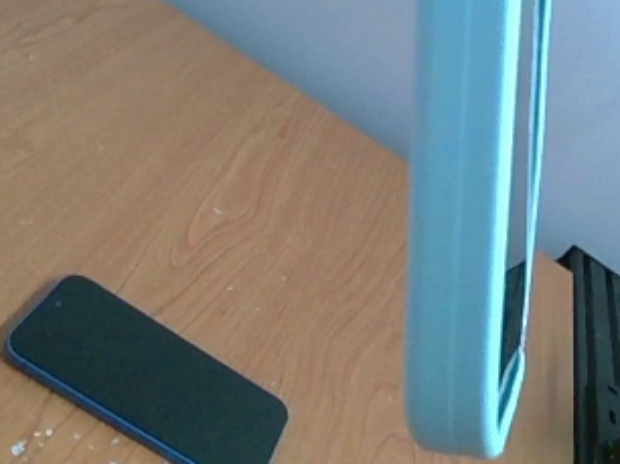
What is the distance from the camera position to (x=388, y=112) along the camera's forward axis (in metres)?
0.805

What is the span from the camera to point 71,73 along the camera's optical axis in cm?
60.6

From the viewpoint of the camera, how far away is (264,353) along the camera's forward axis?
489 millimetres

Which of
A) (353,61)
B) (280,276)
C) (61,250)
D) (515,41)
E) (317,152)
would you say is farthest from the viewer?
(353,61)

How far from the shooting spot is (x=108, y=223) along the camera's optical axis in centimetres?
50.5

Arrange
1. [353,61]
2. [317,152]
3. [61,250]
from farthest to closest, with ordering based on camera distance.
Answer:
1. [353,61]
2. [317,152]
3. [61,250]

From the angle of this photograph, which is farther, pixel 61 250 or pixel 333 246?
pixel 333 246

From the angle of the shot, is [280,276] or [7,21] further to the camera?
[7,21]

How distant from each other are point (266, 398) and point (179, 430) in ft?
0.203

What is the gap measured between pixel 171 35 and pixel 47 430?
1.438ft

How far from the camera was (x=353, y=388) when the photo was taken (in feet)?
1.659

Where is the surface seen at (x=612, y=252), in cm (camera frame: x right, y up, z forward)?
(32.3, -2.2, 82.2)

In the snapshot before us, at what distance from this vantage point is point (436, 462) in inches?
19.36

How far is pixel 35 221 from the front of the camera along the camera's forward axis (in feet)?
1.563

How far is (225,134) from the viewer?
2.136 feet

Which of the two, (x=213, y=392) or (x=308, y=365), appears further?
(x=308, y=365)

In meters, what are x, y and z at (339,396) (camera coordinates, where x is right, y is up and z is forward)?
(0.019, -0.103, 0.493)

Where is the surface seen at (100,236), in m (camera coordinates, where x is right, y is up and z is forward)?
(-0.127, -0.003, 0.495)

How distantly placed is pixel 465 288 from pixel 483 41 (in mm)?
28

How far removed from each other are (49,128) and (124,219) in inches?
3.47

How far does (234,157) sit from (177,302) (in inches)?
7.08

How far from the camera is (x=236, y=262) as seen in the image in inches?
21.29
